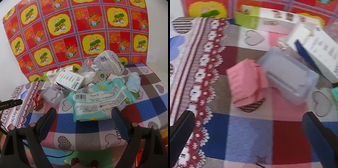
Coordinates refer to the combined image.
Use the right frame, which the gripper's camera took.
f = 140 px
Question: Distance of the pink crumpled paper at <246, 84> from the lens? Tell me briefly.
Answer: It's 23.4 centimetres away.

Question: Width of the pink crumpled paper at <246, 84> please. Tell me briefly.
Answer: It measures about 6.7 centimetres.

